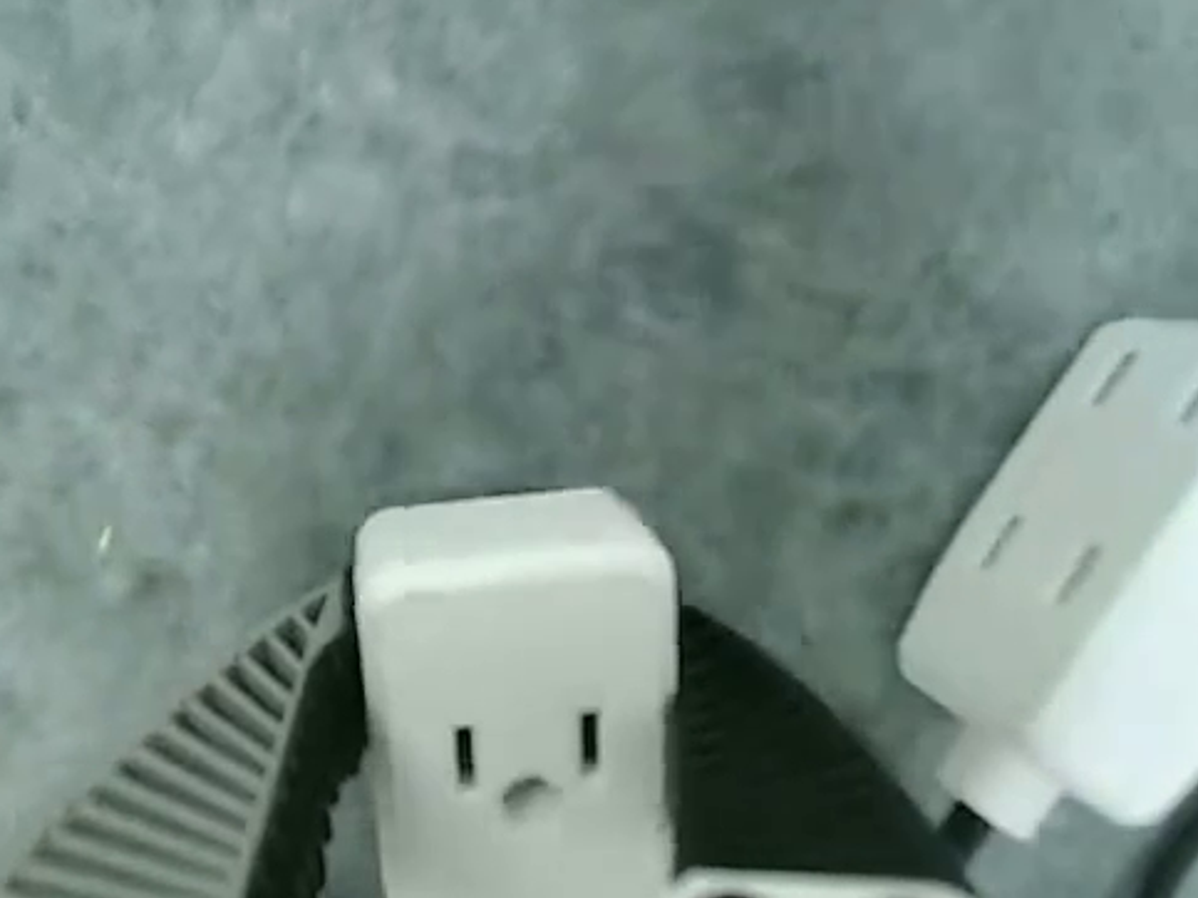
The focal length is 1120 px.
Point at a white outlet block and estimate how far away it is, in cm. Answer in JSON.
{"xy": [1092, 628], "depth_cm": 11.7}
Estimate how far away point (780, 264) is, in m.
0.13
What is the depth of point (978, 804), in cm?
12.9
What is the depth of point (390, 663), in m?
0.10
